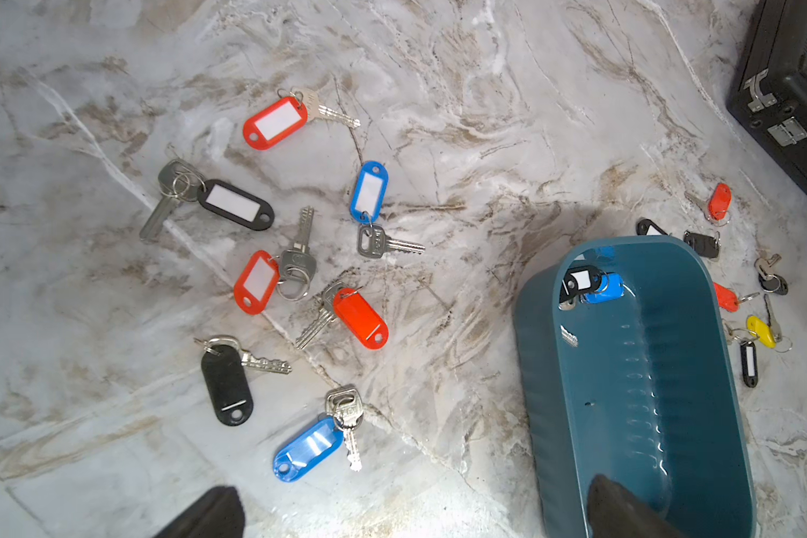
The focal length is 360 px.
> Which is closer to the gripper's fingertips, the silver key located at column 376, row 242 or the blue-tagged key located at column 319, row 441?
blue-tagged key
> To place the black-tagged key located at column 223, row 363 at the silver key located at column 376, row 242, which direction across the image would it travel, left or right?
right
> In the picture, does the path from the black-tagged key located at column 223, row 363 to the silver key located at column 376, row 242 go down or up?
up
